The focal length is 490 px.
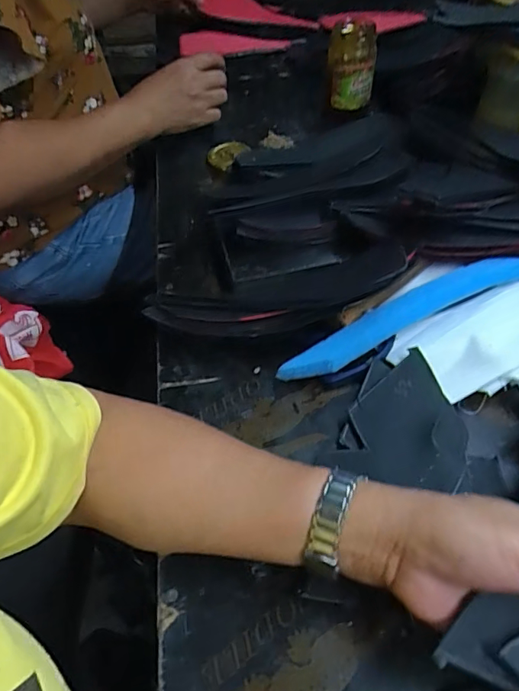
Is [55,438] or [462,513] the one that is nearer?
[462,513]

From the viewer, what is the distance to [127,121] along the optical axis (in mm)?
560

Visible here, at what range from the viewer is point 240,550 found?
0.28 metres

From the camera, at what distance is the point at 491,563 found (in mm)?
226

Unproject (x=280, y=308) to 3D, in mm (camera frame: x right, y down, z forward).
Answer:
(17, -30, 399)

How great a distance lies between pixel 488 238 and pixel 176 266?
291 mm

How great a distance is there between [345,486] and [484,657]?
99 mm

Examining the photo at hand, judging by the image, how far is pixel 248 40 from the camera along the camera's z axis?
0.80m

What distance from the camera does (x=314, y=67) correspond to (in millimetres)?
692

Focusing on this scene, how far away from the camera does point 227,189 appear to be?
0.54 m

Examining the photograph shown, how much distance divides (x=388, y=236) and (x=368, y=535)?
0.27m

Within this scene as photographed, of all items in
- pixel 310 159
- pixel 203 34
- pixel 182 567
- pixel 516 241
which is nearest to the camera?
pixel 182 567

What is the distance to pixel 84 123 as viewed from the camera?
1.717 ft

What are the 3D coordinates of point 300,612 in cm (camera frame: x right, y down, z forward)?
(2.5, 16.3, 29.7)

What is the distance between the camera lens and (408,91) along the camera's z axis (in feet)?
2.01

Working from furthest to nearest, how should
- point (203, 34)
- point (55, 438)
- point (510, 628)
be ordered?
point (203, 34), point (55, 438), point (510, 628)

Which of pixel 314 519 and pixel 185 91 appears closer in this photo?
pixel 314 519

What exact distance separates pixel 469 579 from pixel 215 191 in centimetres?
45.5

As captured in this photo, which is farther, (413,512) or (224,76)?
(224,76)

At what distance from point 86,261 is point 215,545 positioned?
1.675ft

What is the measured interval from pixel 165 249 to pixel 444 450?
339 mm

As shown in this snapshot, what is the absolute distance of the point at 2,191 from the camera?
0.51 meters

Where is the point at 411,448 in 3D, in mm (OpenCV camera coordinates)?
(108, 73, 344)
